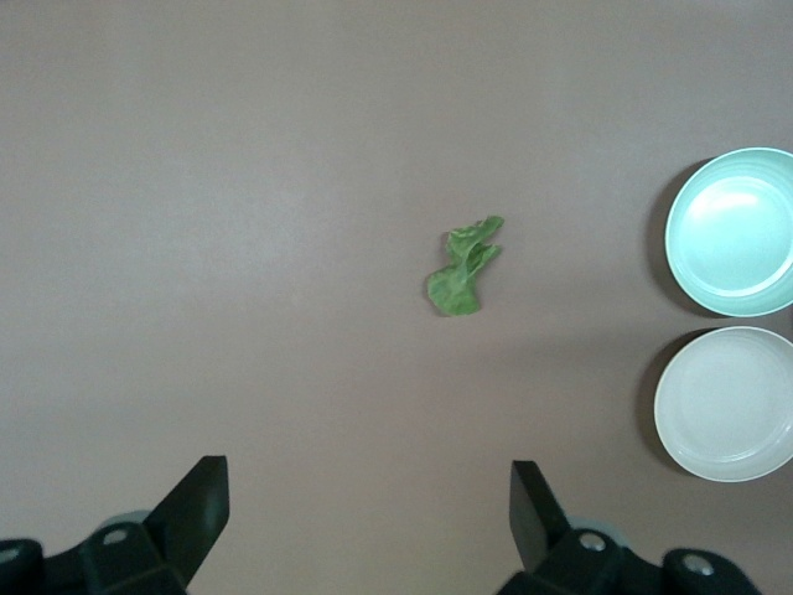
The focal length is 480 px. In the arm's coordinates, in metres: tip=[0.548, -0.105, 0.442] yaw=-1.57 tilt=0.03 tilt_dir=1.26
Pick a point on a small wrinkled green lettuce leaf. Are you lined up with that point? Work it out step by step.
Small wrinkled green lettuce leaf: at (452, 284)
Where the gripper would land: (402, 324)
Gap right in the image ≈ 0.061 m
Gap up in the image ≈ 0.051 m
Image right, in the arm's axes = (cos(yaw), sin(yaw)) = (cos(-1.57), sin(-1.57)) = (0.001, -1.000)
Image up, in the arm's axes = (-sin(yaw), cos(yaw)) = (1.000, 0.001)
Move = gap right × image right + gap up × image up = 0.061 × (0.001, -1.000) + 0.051 × (1.000, 0.001) = (0.051, -0.061) m
Goal = tip + move = (0.548, -0.105) + (0.051, -0.061) = (0.599, -0.166) m
Distance to move = √(0.051² + (-0.061)²) = 0.080 m
Lined up (within 0.02 m)? 0.080 ≥ 0.02, so no
